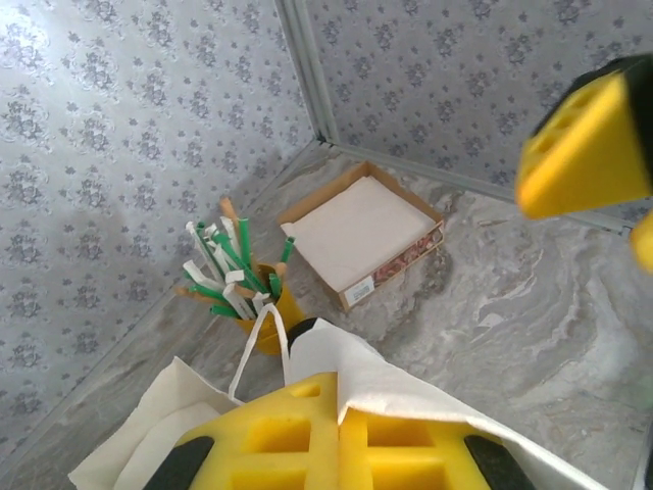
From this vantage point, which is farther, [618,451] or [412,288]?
[412,288]

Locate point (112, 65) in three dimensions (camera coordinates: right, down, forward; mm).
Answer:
(-310, -254, 560)

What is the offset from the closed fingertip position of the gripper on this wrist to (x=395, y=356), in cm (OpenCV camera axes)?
(9.1, 12.6, 48.6)

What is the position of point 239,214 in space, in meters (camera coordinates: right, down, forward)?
(-0.193, -0.064, 0.839)

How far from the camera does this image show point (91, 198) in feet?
1.965

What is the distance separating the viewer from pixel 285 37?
0.792 metres

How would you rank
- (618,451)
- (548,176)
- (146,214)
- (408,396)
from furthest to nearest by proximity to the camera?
(146,214) → (618,451) → (548,176) → (408,396)

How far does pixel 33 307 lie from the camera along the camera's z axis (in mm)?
584

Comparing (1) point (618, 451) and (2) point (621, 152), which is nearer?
(2) point (621, 152)

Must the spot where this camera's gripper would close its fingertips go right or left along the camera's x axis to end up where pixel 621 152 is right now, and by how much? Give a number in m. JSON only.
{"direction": "right", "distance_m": 0.123}

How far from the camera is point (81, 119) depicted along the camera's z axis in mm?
551

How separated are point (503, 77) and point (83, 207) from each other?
682mm

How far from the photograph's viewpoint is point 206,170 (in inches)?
29.63

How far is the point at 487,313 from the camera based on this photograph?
23.12 inches

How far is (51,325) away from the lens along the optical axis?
0.615 metres

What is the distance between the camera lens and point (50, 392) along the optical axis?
2.134 ft

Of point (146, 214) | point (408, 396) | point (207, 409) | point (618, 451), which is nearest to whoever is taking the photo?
point (408, 396)

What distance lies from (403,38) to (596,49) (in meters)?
0.294

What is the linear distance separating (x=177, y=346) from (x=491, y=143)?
26.18 inches

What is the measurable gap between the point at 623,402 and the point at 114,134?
777mm

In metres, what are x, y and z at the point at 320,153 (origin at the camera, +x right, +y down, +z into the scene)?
(-0.024, -0.209, 0.912)

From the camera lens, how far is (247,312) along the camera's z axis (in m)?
0.523

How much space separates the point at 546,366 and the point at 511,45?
0.464 metres

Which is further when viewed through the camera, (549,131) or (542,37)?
(542,37)

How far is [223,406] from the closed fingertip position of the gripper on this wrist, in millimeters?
312

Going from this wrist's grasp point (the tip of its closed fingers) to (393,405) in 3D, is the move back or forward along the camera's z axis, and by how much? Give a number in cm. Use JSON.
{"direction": "back", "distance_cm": 2.2}

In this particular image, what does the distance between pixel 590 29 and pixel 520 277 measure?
0.348m
